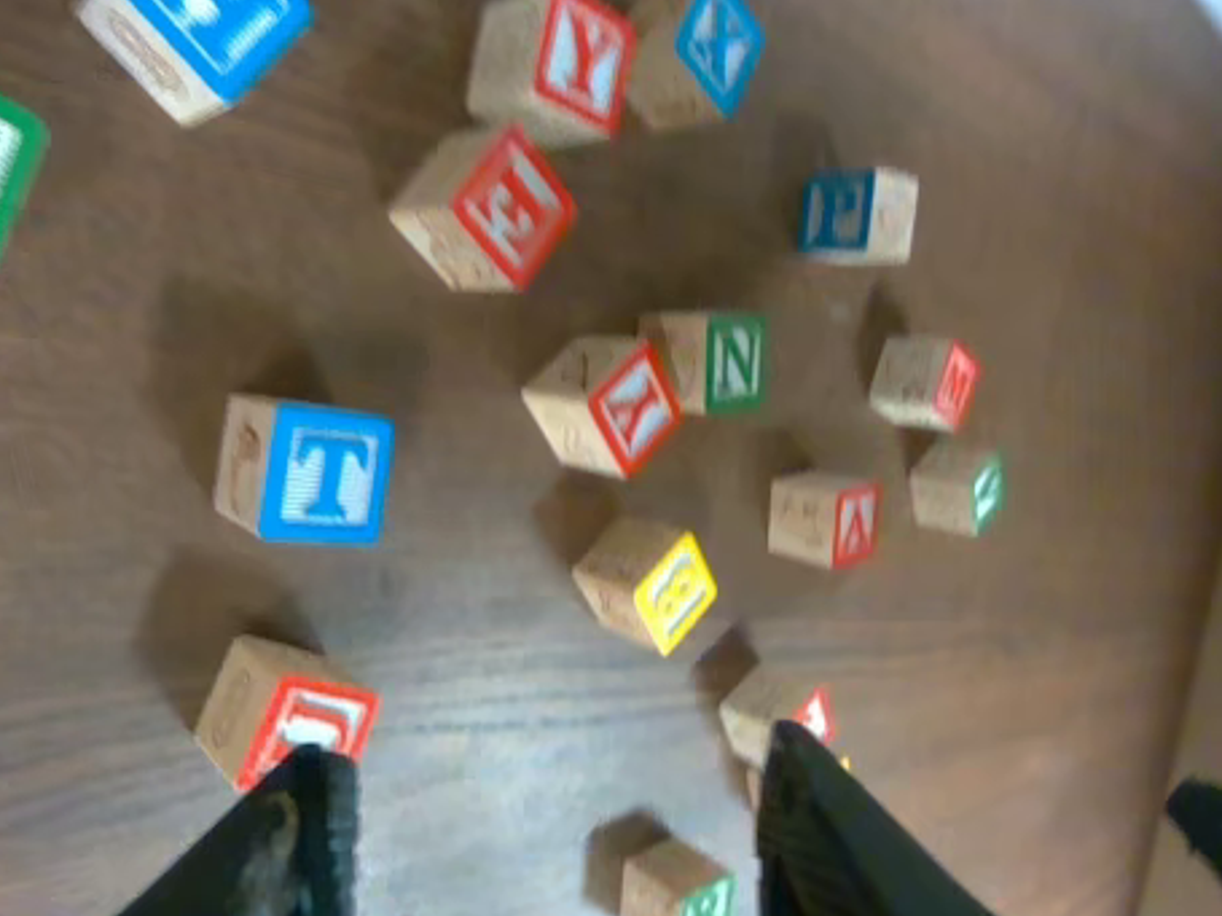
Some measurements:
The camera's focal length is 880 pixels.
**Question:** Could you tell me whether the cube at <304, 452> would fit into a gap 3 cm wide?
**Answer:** no

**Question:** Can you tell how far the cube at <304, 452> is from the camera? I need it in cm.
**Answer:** The camera is 19.9 cm from the cube at <304, 452>.

